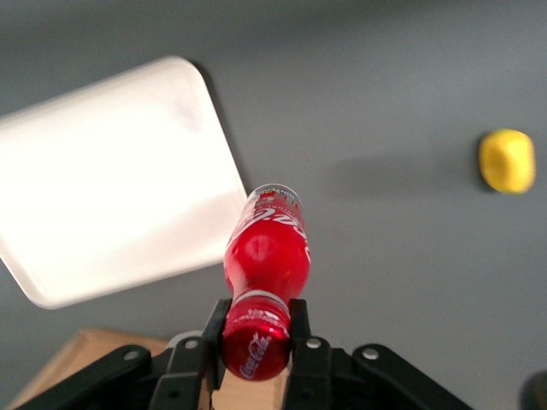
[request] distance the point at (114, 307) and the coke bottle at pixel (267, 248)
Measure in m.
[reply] About 0.44m
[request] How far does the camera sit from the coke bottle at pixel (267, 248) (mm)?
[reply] About 176mm
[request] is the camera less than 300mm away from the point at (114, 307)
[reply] Nope
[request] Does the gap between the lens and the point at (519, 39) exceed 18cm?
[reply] Yep
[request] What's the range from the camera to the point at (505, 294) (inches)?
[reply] About 20in
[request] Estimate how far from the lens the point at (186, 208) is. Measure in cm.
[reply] About 45cm
